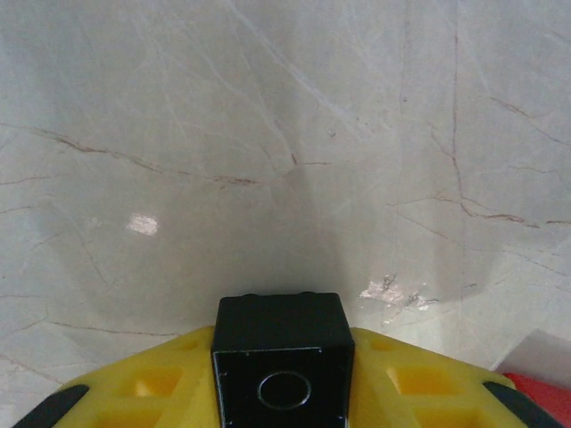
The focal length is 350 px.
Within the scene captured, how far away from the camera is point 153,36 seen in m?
0.072

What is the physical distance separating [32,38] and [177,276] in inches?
2.45

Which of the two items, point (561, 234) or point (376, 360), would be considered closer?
point (376, 360)

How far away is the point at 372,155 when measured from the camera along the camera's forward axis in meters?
0.085

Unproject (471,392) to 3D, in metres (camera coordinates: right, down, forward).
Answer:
(0.033, 0.031, 0.060)

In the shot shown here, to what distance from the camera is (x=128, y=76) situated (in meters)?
0.075

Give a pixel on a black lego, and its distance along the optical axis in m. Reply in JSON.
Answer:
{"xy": [282, 334], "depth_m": 0.080}

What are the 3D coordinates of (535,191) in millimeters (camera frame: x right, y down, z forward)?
(67, -6, 91)

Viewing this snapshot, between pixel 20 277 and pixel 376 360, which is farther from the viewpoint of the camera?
pixel 20 277

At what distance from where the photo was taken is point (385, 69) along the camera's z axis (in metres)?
0.078

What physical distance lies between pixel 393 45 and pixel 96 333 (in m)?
0.108

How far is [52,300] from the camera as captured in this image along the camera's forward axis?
3.74 inches

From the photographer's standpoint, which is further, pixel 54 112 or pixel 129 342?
pixel 129 342

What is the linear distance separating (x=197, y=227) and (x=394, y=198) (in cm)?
5.1

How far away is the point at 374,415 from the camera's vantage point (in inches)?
2.57

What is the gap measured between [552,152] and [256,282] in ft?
0.273

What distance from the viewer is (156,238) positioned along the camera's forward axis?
0.295 feet

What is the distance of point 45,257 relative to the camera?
3.55 inches
